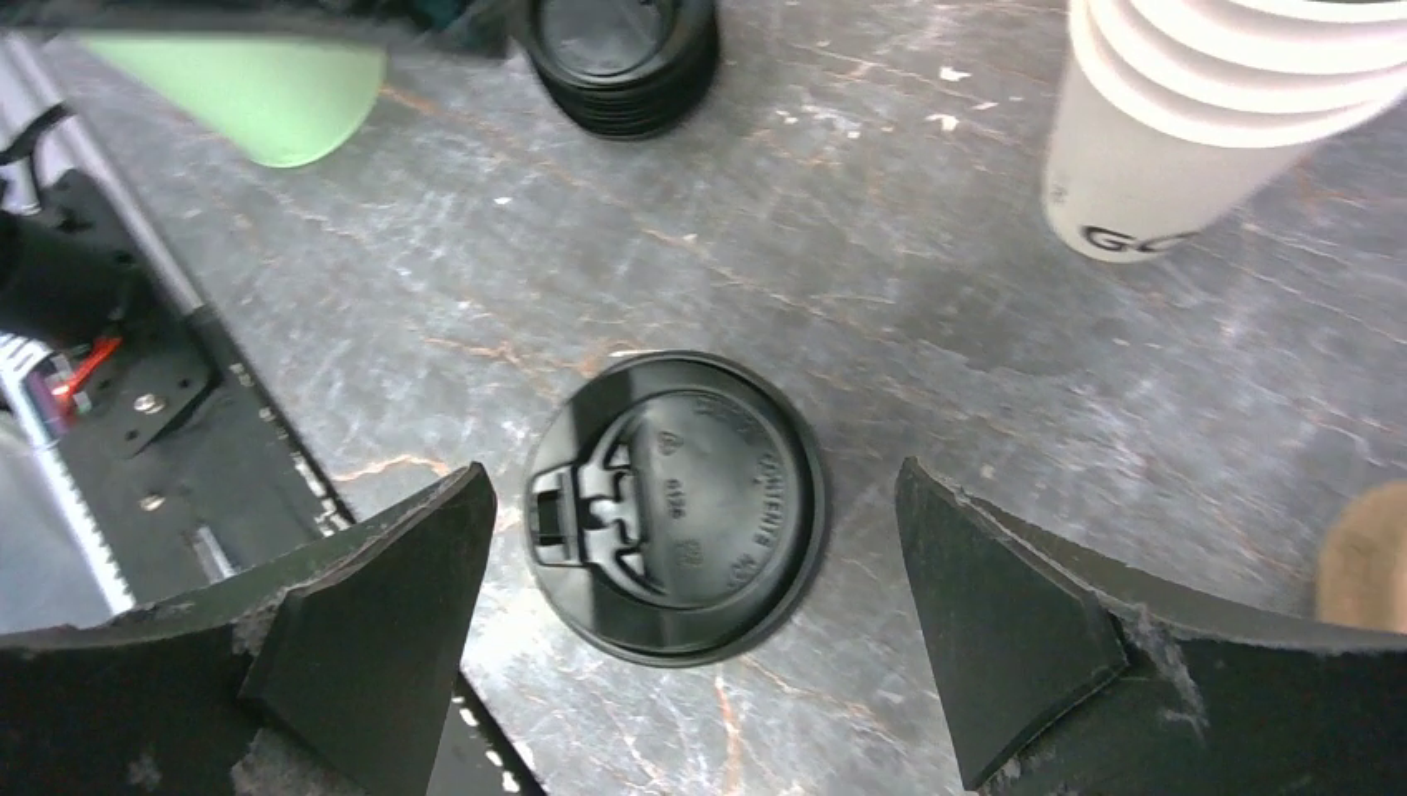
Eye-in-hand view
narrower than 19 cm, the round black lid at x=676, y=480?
Yes.

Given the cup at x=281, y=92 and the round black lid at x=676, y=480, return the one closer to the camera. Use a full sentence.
Between the cup at x=281, y=92 and the round black lid at x=676, y=480, the one closer to the camera is the round black lid.

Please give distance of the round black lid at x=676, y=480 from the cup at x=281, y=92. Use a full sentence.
distance from the round black lid at x=676, y=480 to the cup at x=281, y=92 is roughly 0.325 m

